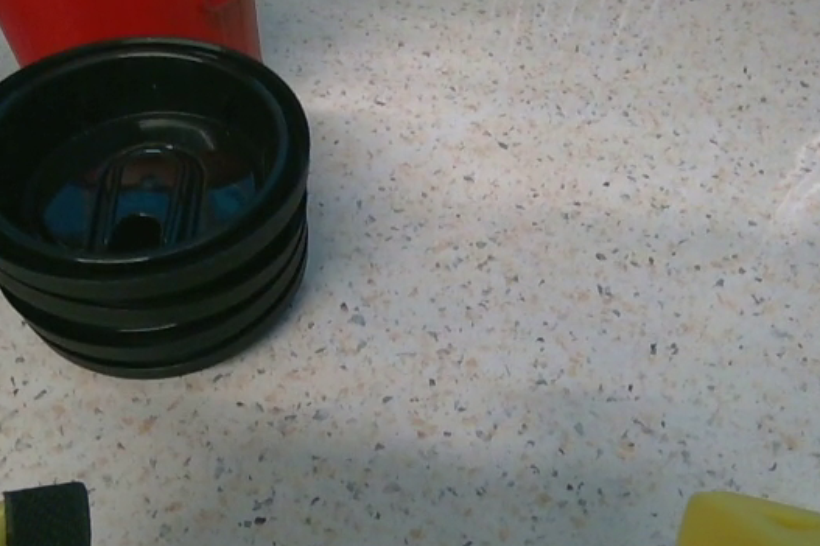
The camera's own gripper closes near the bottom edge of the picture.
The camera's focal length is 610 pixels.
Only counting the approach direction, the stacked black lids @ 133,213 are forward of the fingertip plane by 3.4 in.
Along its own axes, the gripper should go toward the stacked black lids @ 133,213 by 2.5 in to the left and 0.8 in up.
